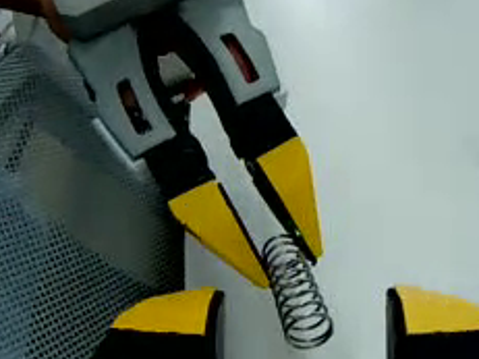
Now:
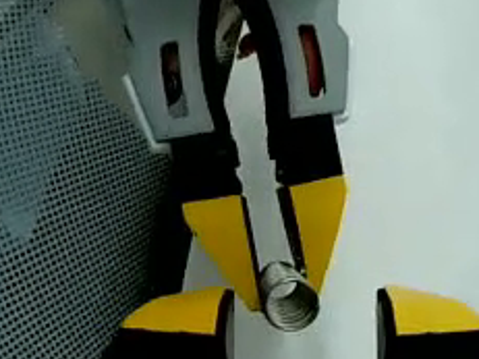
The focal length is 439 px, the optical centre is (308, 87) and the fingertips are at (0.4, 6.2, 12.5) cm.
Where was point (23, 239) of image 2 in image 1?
out of view
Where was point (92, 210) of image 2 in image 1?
[78, 348]
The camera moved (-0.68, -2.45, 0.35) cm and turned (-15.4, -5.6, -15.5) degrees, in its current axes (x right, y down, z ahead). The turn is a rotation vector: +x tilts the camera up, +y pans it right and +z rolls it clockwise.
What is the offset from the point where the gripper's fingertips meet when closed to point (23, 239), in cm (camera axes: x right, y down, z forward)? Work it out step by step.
Same point in image 1: out of view, so can't triangulate
Depth ≈ 18.2 cm
Right of the camera ≈ -14.7 cm
Down from the camera ≈ 7.9 cm
Offset = (right, down, depth) - fingertips = (-14.7, 7.9, 18.2) - (0.4, 6.2, 12.5) = (-15.1, 1.7, 5.7) cm
Between the fingers? no
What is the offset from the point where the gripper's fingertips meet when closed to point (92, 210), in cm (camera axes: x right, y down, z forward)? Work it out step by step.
Same point in image 1: (78, 348)
Lens distortion: too large to triangulate
Depth ≈ 22.8 cm
Right of the camera ≈ -12.7 cm
Down from the camera ≈ 7.2 cm
Offset = (right, down, depth) - fingertips = (-12.7, 7.2, 22.8) - (0.4, 6.2, 12.5) = (-13.1, 1.0, 10.3) cm
Between the fingers? no
